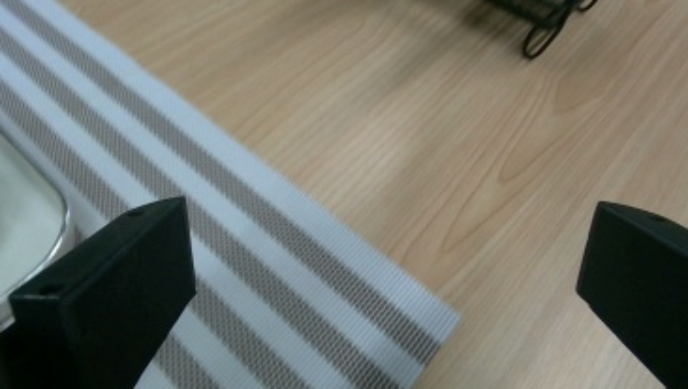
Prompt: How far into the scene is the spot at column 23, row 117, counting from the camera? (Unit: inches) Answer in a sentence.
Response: The depth is 9.0 inches.

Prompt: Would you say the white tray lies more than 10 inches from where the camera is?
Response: Nope

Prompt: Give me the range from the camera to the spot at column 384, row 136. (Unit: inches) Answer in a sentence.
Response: The spot at column 384, row 136 sits about 8.5 inches away.

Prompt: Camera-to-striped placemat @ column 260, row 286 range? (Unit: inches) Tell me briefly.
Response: Approximately 6.8 inches.

